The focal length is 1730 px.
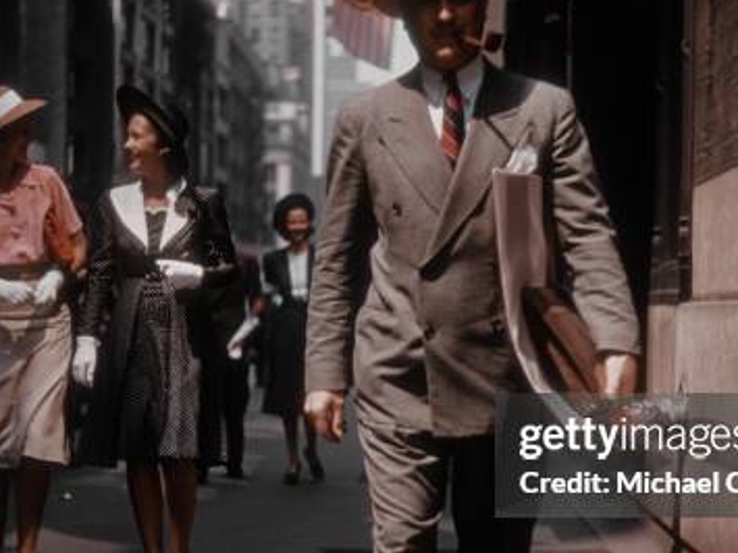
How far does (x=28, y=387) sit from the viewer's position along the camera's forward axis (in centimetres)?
716

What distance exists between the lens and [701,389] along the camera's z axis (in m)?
7.29

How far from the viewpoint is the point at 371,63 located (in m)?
23.0

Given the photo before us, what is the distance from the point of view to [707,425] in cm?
501

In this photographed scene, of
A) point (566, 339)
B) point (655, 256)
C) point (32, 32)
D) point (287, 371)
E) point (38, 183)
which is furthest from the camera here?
point (32, 32)

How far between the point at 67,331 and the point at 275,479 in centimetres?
531

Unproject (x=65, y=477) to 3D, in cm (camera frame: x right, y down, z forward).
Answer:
(-217, 144, 1235)

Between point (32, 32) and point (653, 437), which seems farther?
point (32, 32)

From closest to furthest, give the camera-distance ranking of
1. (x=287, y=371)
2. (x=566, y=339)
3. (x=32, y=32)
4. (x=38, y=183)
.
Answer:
(x=566, y=339) < (x=38, y=183) < (x=287, y=371) < (x=32, y=32)

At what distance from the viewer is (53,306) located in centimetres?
722

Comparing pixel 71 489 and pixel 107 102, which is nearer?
pixel 71 489

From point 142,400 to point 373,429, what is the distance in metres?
3.02

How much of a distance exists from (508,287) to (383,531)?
677 millimetres

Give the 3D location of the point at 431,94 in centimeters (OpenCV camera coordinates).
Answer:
(16, -45, 430)

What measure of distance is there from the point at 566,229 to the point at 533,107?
312 mm

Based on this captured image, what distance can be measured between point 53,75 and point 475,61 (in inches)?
2630

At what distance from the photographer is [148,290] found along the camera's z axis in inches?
283

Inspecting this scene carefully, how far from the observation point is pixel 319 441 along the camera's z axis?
15412 millimetres

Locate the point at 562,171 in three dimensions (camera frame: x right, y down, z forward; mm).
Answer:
(474, -257, 4238)

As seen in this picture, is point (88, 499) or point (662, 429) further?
point (88, 499)

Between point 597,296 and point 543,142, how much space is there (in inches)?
16.0

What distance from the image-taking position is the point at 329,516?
10.2 metres

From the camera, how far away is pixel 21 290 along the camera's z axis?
7.06 metres
